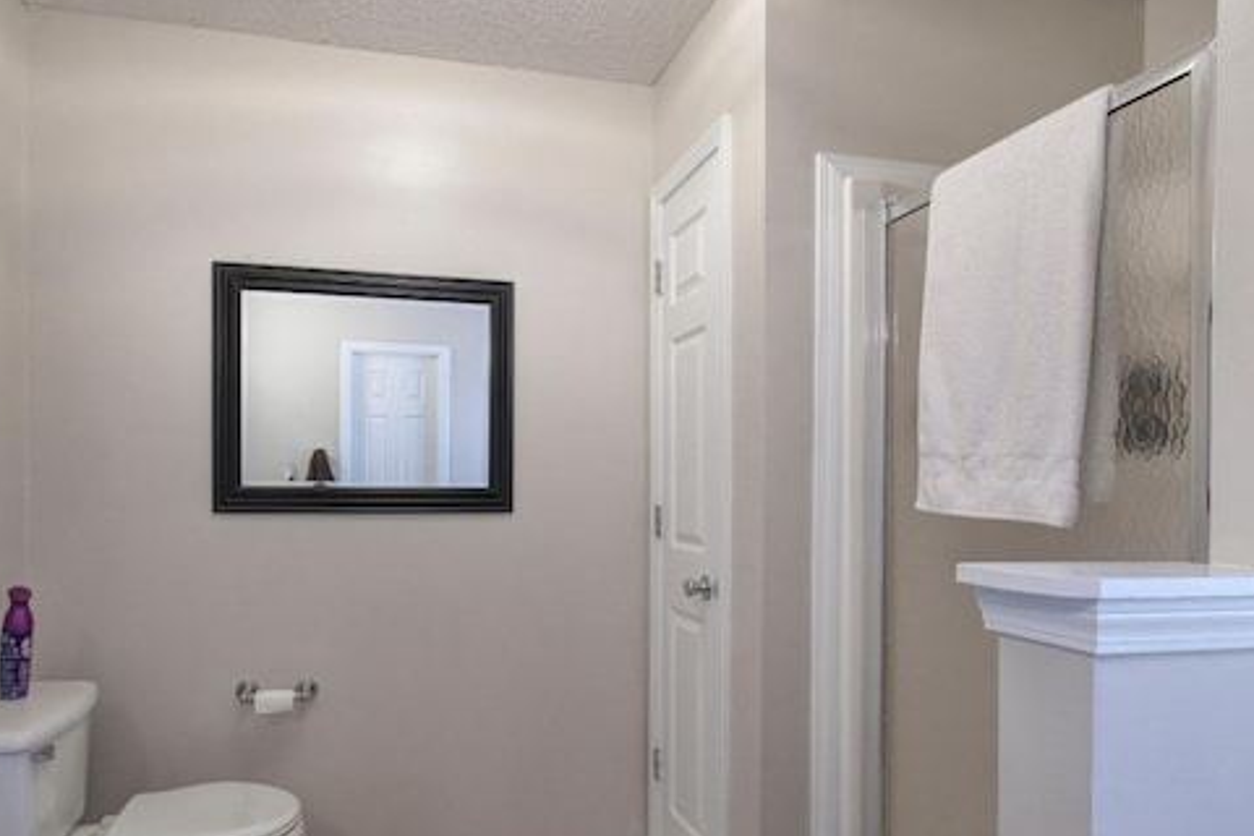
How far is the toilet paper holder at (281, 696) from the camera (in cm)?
214.3
